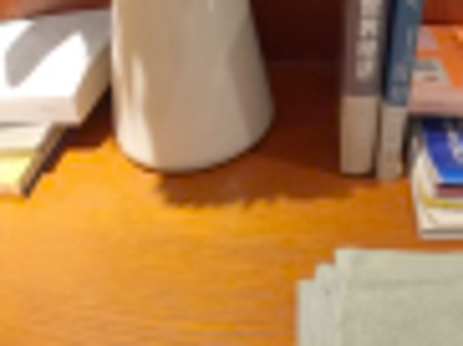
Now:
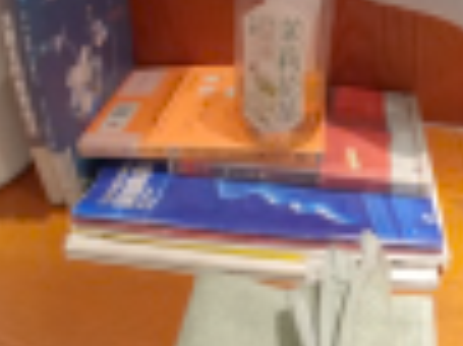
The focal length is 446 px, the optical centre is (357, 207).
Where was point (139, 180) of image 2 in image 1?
out of view
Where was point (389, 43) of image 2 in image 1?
out of view
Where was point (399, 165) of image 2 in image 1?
out of view
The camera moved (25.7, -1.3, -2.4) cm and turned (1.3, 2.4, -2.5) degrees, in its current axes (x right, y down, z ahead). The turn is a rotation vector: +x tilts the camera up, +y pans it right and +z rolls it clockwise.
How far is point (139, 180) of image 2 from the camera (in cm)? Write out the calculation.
In image 1: out of view, so can't triangulate
Depth by eye ≈ 33.6 cm
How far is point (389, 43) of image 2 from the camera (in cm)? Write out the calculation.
In image 1: out of view, so can't triangulate
Depth by eye ≈ 43.4 cm
